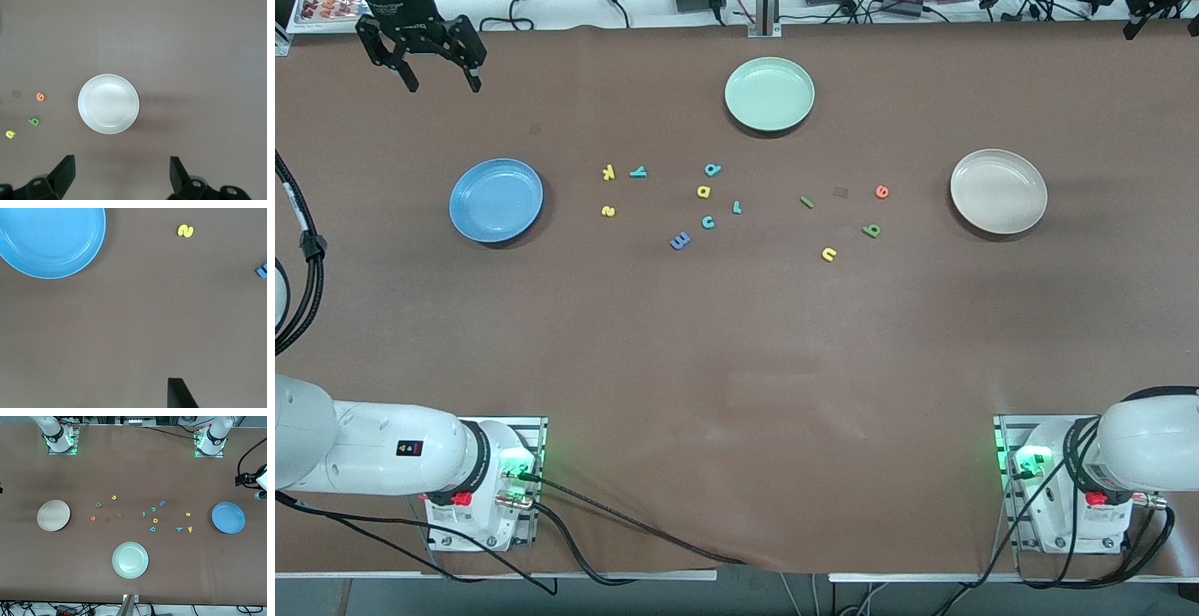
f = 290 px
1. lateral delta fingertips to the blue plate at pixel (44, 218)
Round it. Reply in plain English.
3 inches left or so.
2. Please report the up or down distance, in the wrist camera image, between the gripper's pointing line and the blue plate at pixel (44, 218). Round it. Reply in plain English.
Offset is 5 inches up.
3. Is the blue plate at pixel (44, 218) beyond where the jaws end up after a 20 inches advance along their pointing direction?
no
